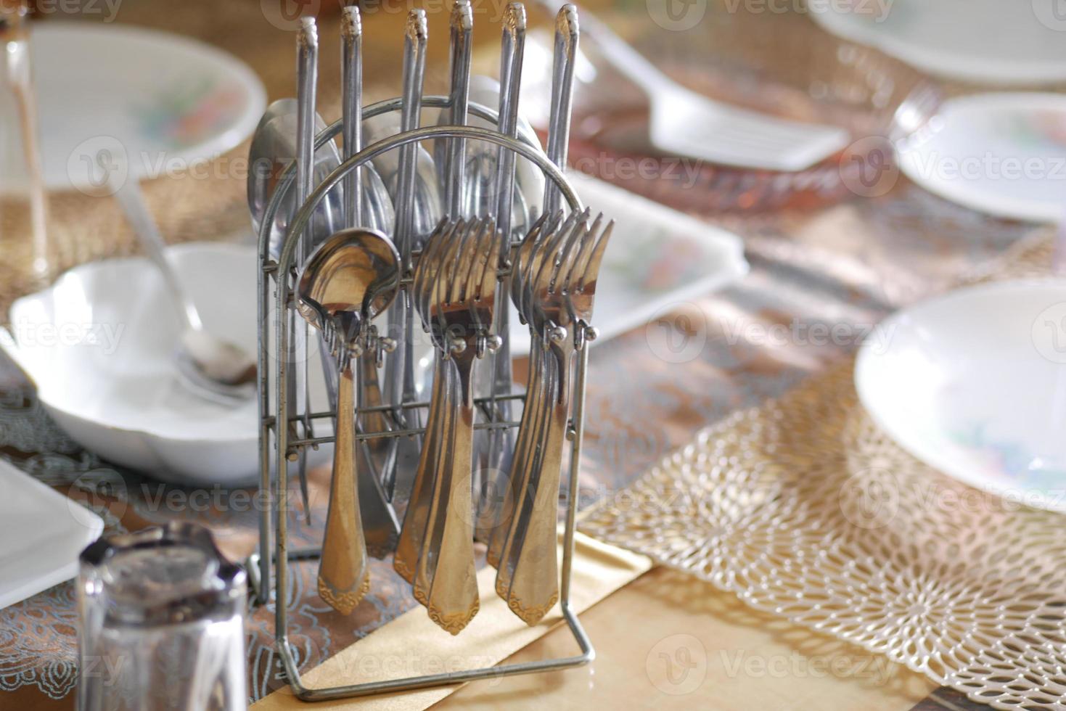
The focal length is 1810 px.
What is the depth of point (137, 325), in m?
1.08
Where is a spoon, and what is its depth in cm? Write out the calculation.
Pixel: (345, 324)
Endpoints: (341, 612), (354, 228)
Size in the image = √((354 - 341)² + (612 - 228)²) = 384 px
Real size ≈ 16.7 cm
Distance from the camera = focal length × real size / size in the image = 1810 × 16.7 / 384 = 78.7 cm
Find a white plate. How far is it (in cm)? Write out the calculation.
Pixel: (136, 99)
Endpoints: (38, 97), (263, 104)
Size in the image = √((263 - 38)² + (104 - 97)²) = 225 px
Real size ≈ 16.7 cm
Distance from the camera = focal length × real size / size in the image = 1810 × 16.7 / 225 = 134.3 cm
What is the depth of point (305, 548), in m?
0.94
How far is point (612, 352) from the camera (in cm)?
114.9
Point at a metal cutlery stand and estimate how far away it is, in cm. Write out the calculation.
Pixel: (286, 429)
Endpoints: (375, 104), (375, 693)
Size in the image = 693 - 104 = 589 px
Real size ≈ 26.9 cm
Distance from the camera = focal length × real size / size in the image = 1810 × 26.9 / 589 = 82.7 cm
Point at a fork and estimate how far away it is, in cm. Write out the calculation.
Pixel: (561, 339)
Endpoints: (525, 620), (586, 211)
Size in the image = √((586 - 525)² + (620 - 211)²) = 414 px
Real size ≈ 18.7 cm
Distance from the camera = focal length × real size / size in the image = 1810 × 18.7 / 414 = 81.8 cm
